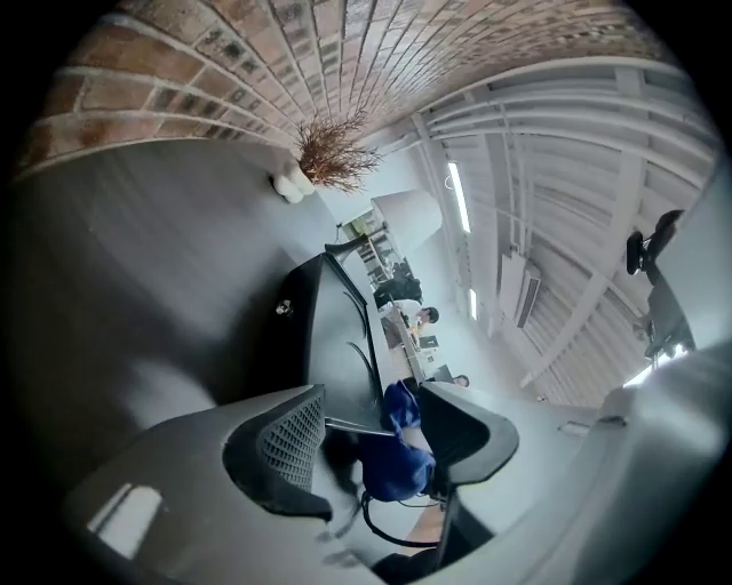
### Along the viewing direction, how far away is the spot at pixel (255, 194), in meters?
Roughly 0.276 m.

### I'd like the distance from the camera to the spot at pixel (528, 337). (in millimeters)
Roughly 2629 mm.

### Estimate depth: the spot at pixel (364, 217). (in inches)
Roughly 142.1 in.

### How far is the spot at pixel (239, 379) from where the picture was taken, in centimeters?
Roughly 12.8 cm.

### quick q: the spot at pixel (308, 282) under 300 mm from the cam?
Yes.

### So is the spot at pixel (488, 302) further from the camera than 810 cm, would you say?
No.

